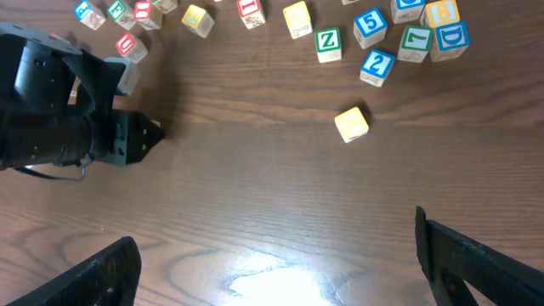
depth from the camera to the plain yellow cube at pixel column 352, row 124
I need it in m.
0.325
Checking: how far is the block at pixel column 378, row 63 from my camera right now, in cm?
32.5
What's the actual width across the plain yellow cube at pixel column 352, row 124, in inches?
1.3
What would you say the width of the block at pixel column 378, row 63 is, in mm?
31
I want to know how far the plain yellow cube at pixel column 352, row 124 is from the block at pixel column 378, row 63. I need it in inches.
3.1
